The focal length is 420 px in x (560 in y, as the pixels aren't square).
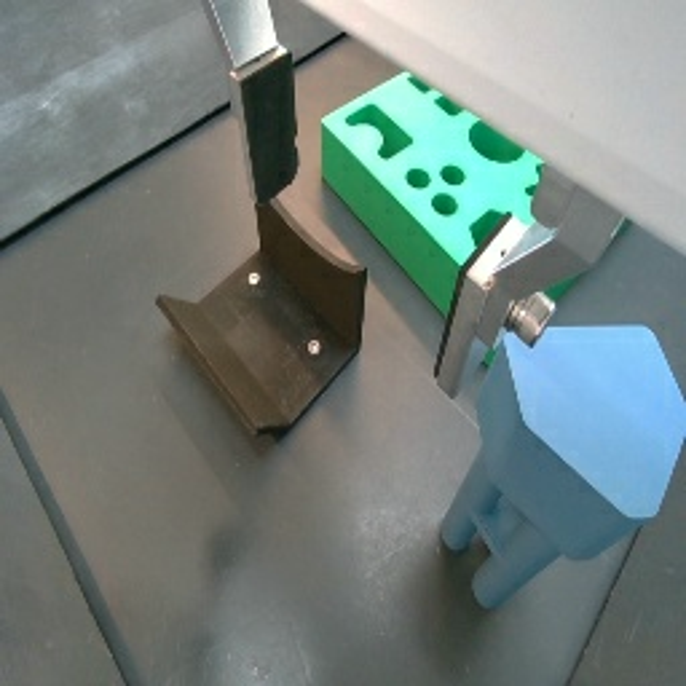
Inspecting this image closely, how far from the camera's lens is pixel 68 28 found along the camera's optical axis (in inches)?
16.83

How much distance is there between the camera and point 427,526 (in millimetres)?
281

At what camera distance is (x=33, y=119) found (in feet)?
1.297

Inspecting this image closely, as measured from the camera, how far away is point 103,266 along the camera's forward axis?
1.238 feet

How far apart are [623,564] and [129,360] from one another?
0.373 m

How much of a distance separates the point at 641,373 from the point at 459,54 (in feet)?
0.447

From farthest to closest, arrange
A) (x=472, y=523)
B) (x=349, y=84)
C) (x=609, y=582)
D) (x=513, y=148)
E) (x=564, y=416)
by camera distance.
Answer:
(x=349, y=84), (x=513, y=148), (x=609, y=582), (x=472, y=523), (x=564, y=416)

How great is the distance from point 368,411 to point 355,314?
0.056 m

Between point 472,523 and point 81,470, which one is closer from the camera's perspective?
point 472,523

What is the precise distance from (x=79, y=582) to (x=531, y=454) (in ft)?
0.891

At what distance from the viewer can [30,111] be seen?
0.395 m

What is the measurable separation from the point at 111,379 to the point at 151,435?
5.4cm

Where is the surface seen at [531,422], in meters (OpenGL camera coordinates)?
(0.070, -0.021, -0.149)

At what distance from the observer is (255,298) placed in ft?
1.168

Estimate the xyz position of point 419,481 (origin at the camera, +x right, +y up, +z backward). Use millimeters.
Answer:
(59, -73, -295)

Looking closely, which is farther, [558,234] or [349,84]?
[349,84]

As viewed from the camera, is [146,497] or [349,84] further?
[349,84]

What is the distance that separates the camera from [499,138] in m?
0.414

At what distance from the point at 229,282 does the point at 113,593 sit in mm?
194

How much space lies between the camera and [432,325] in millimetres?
355

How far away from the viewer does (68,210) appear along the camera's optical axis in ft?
1.341

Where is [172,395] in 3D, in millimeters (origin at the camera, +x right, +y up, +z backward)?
(-125, -30, -321)

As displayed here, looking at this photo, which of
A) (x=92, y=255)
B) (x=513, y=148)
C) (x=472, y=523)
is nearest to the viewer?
(x=472, y=523)
